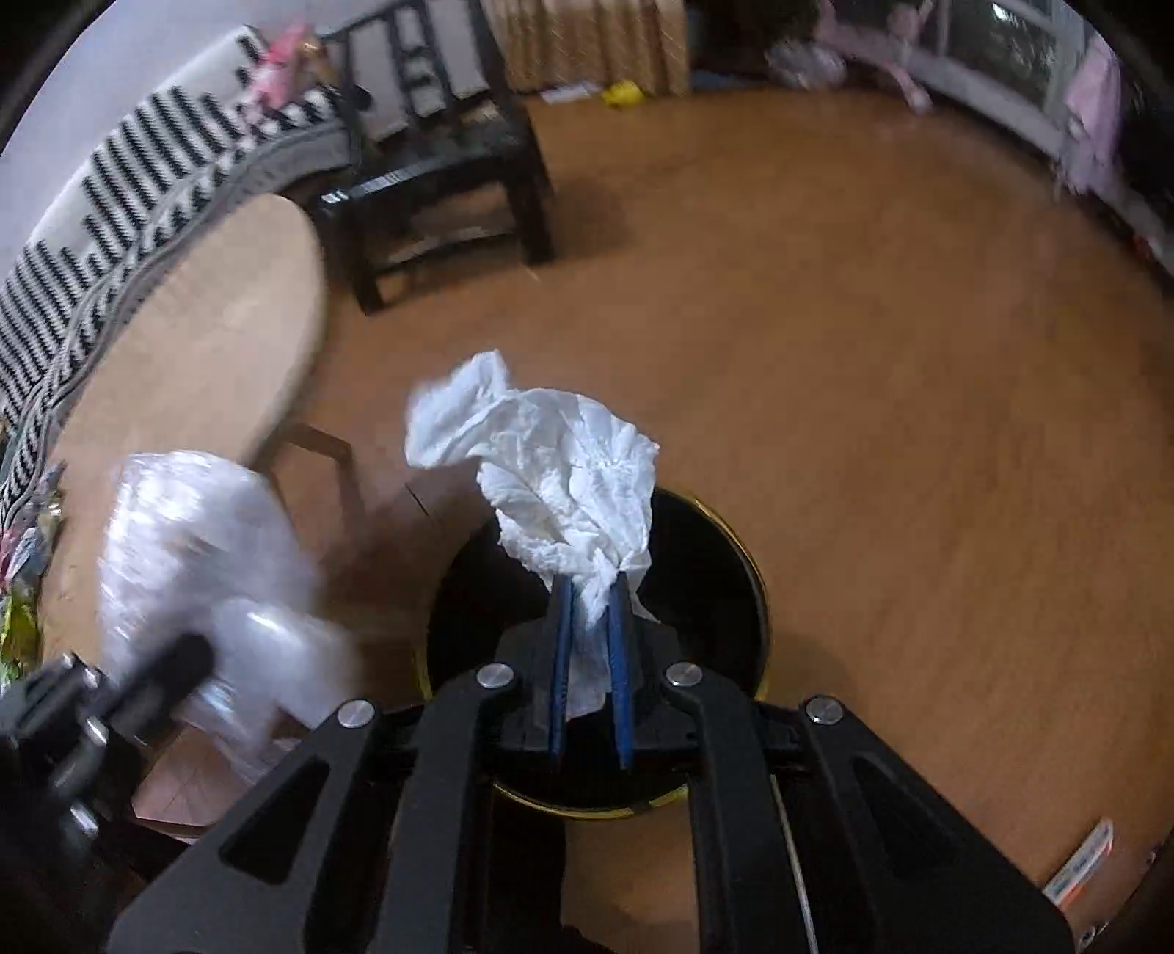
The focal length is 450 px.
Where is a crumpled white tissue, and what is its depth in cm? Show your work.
Location: (557, 478)
Edges: (505, 550), (658, 452)
Apparent size = √((658 - 505)² + (550 - 452)²) = 182 px
True size ≈ 5.8 cm
Depth = focal length × true size / apparent size = 450 × 5.8 / 182 = 14.3 cm
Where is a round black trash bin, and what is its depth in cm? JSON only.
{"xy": [704, 543], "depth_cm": 31.5}
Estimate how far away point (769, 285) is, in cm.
68.2
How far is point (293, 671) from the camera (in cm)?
9.1
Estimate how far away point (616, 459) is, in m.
0.143
